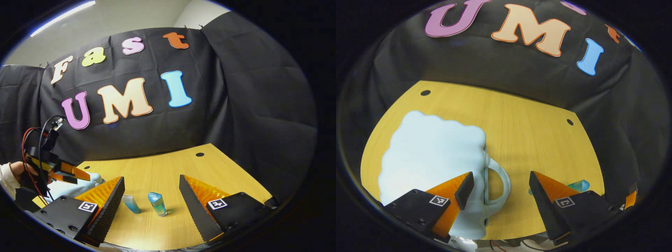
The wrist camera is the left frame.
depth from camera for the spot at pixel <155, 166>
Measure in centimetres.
63.3 cm

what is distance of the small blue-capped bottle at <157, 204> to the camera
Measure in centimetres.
22.0 cm

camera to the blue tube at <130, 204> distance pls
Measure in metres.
0.249 m

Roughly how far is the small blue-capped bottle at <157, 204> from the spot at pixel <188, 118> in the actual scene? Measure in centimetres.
66.0 cm

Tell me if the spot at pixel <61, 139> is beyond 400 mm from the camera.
yes

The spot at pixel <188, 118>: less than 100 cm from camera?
yes

